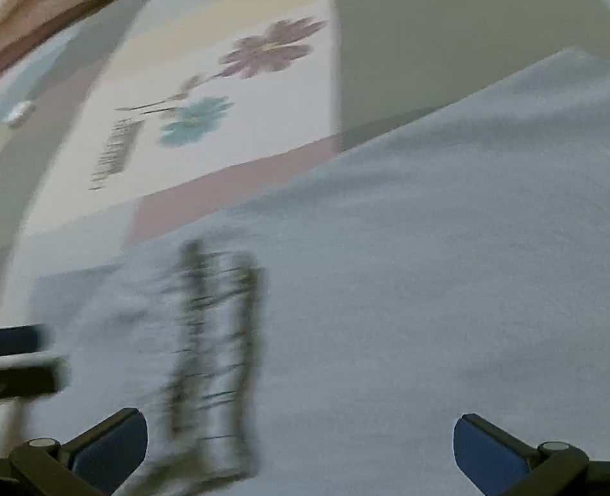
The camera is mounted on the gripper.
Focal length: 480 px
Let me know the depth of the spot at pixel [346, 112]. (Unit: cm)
33.4
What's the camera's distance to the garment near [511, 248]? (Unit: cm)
21.8
